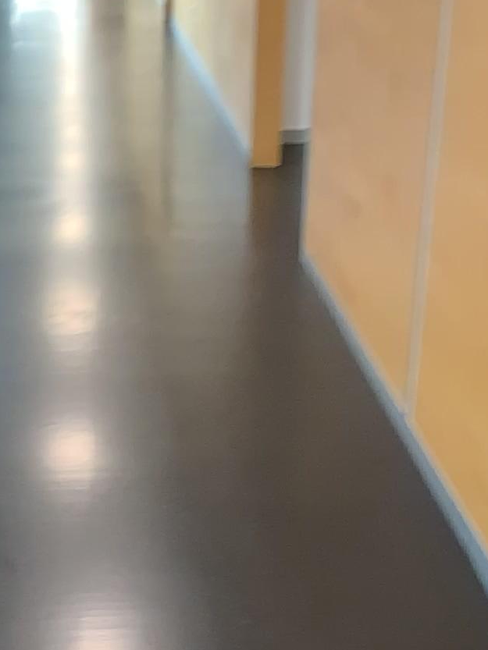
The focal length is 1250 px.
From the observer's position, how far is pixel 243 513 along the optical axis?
3121mm

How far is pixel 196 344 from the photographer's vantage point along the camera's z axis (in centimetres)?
414

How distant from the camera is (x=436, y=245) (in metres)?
3.14

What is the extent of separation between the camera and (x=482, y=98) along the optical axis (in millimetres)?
2763

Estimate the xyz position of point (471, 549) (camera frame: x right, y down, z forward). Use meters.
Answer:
(0.53, 0.52, 2.93)

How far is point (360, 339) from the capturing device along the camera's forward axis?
4.01 meters

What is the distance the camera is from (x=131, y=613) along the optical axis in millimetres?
2691

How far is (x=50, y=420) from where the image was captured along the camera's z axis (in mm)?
3572

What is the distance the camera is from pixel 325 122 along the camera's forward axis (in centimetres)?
428

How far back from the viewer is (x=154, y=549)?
9.67 feet
